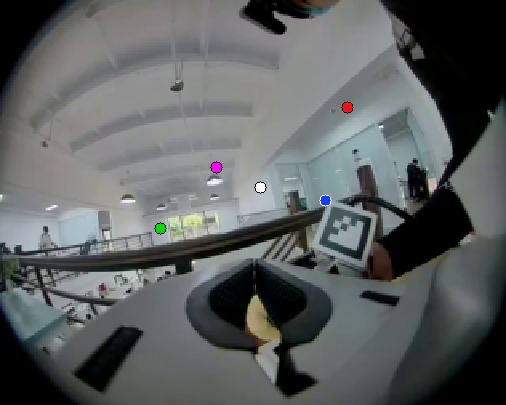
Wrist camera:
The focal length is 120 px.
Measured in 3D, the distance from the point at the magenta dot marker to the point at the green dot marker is 4.70 metres.
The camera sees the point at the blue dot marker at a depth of 3.57 metres.
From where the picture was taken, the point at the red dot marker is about 2.02 metres away.
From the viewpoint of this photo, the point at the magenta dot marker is 5.03 metres away.
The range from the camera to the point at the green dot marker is 5.59 metres.
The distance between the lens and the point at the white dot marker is 4.00 metres.
